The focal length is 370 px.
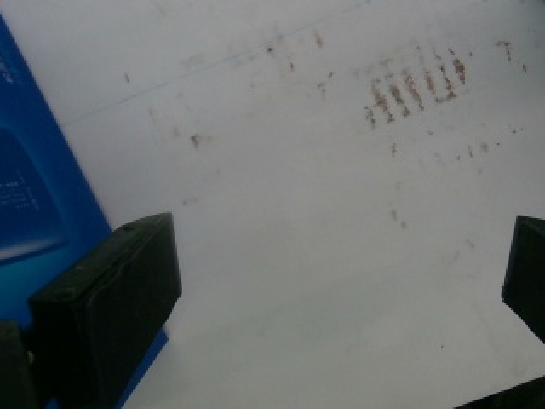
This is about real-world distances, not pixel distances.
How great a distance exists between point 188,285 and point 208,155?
92 millimetres

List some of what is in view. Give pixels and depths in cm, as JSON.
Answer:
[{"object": "box", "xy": [2, 154], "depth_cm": 19.5}]

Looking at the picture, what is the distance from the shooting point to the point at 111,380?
0.231 feet

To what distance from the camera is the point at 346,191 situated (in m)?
0.250

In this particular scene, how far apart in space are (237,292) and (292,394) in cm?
9.0

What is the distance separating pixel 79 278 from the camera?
7.0 centimetres

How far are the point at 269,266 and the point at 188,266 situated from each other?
2.25 inches

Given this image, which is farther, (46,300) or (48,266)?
(48,266)

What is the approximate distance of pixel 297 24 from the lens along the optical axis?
0.236 metres

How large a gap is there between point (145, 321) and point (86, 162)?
0.205 metres

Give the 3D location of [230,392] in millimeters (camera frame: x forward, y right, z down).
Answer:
(279, -31, 141)

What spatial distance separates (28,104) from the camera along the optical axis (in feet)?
0.757

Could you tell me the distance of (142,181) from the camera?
0.257 metres

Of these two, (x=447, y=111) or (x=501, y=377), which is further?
(x=501, y=377)

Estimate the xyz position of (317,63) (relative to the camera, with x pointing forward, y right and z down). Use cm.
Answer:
(23.9, 3.0, -9.1)

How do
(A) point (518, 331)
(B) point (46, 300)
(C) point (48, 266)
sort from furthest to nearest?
(A) point (518, 331) > (C) point (48, 266) > (B) point (46, 300)

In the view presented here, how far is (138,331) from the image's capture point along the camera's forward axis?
0.081 metres

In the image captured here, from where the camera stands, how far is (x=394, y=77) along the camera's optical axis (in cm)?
23.7
